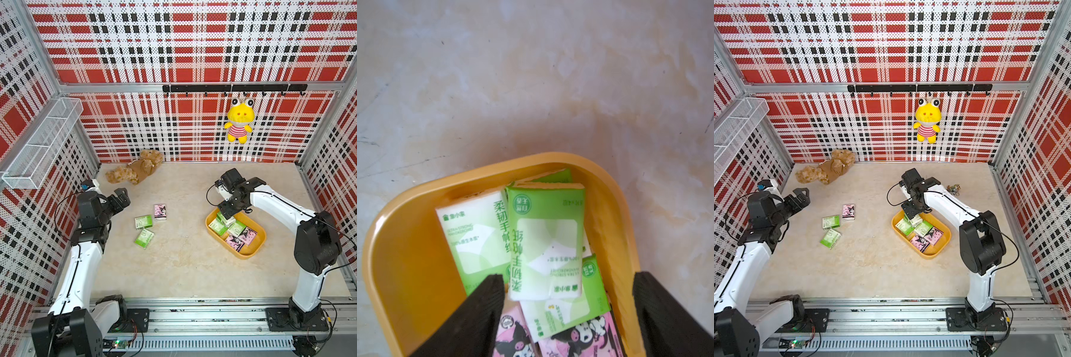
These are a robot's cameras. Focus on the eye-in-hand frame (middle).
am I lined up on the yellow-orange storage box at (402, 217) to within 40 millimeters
no
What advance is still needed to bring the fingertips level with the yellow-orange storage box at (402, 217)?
36 millimeters
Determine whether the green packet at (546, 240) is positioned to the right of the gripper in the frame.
no
